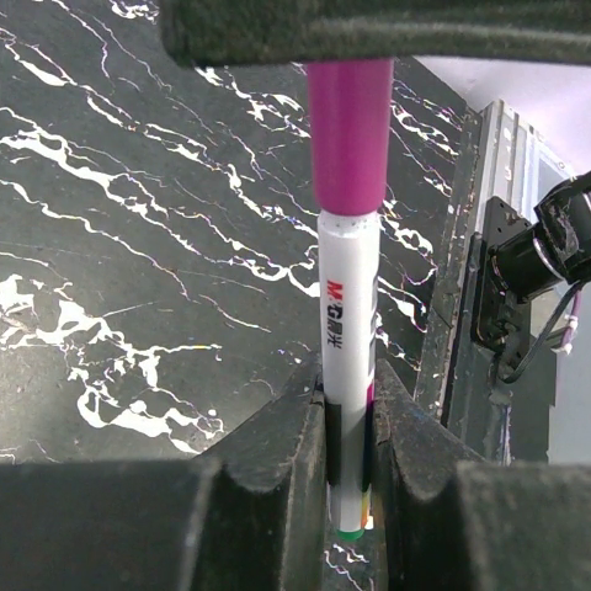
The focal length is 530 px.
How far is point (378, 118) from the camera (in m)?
0.07
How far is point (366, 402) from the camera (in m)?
0.11
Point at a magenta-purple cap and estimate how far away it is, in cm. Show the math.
Pixel: (350, 85)
Edges: (312, 137), (388, 137)
Span in pixels = 388 - 312 = 76 px
True span ≈ 1.0 cm
Distance from the camera = focal length * true span / span in pixels = 530 * 1.0 / 76 = 7.0 cm
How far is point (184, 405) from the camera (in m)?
0.32
